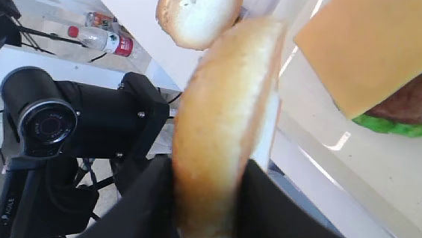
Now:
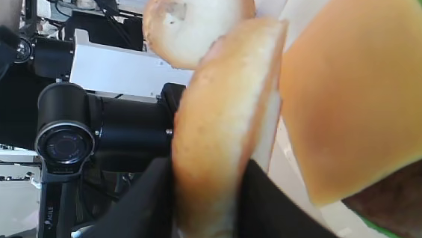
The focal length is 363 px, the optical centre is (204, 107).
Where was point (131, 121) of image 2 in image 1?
[105, 105]
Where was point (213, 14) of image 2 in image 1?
[215, 1]
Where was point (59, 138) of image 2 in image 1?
[45, 116]
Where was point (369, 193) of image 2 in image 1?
[388, 101]
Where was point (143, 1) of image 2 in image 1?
[45, 5]
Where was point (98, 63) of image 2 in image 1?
[8, 65]
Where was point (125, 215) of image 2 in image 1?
on the gripper
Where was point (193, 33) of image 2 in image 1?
[199, 15]
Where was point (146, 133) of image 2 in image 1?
[118, 117]
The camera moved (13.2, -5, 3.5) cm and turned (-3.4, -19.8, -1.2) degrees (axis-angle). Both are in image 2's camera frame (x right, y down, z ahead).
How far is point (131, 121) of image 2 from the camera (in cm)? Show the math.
Same point in image 1: (105, 105)
Lens distortion: small
Corrected for the turn = (105, 105) rotated by (3.4, 19.8, 1.2) degrees = (233, 83)
Shift in x = 233 - 131 = 102 px
Pixels from centre = 233 - 204 = 29 px
Depth = (focal length * move right - pixels from centre * move ahead) / shift = (363 * 13.2 - 29 * 3.5) / 102 = (4791.6 - 101.5) / 102 = 4690.1 / 102 = 46.0 cm
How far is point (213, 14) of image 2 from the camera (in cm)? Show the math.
Same point in image 1: (215, 1)
Lens distortion: small
Corrected for the turn = (215, 1) rotated by (3.4, 19.8, 1.2) degrees = (352, -31)
Shift in x = 352 - 213 = 139 px
Pixels from centre = 352 - 204 = 148 px
Depth = (focal length * move right - pixels from centre * move ahead) / shift = (363 * 13.2 - 148 * 3.5) / 139 = (4791.6 - 518) / 139 = 4273.6 / 139 = 30.7 cm
